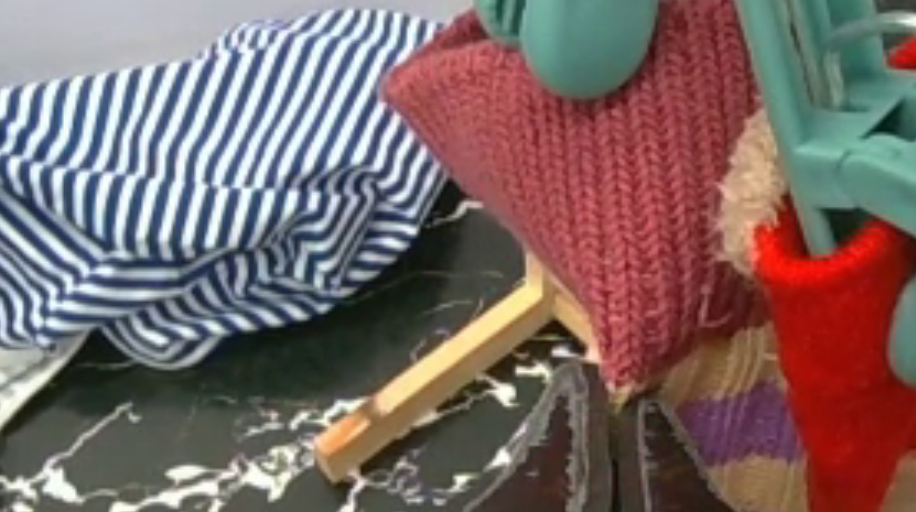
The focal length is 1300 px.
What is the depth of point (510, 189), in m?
0.153
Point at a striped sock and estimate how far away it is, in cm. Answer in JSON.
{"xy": [613, 186], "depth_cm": 14.4}
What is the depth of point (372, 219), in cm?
60.6
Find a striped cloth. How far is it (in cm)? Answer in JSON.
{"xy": [124, 186], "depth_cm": 56.4}
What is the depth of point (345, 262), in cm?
60.6
